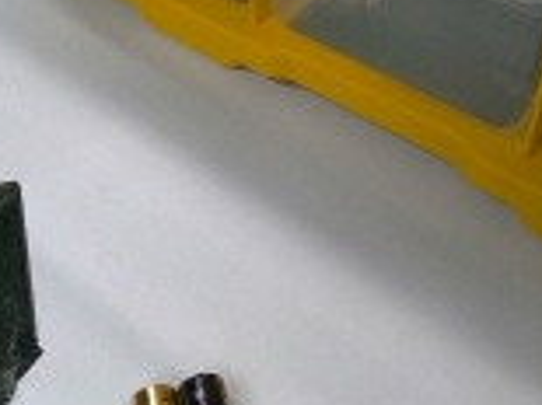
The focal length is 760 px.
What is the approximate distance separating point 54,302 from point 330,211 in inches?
4.01

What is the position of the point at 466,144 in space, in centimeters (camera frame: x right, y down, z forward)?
(6.8, -2.0, 26.3)

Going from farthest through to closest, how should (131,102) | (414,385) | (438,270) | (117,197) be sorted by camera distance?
1. (131,102)
2. (117,197)
3. (438,270)
4. (414,385)

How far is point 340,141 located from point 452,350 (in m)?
0.097

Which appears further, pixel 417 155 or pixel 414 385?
pixel 417 155

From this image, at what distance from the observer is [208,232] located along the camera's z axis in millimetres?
277

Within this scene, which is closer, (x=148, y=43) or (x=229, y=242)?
(x=229, y=242)

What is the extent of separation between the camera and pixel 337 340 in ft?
0.809

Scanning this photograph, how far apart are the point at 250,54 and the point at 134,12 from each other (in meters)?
0.081

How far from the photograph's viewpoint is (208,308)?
0.257m

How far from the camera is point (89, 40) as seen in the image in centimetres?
34.8

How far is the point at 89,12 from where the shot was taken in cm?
36.1

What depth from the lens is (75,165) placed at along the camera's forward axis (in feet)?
0.990

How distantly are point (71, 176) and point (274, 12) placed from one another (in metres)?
0.103

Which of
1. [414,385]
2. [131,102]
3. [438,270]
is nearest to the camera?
[414,385]

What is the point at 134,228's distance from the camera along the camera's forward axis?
0.280m

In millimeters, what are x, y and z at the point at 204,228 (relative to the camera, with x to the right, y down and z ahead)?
(-24, 9, 278)

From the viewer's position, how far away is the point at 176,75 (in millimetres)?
330

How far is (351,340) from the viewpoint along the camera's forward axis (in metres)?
0.246

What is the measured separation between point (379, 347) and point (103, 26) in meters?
0.204

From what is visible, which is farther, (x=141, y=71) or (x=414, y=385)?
(x=141, y=71)

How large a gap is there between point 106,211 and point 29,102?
74mm

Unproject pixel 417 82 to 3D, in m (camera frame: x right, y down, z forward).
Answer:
(0.054, -0.045, 0.277)
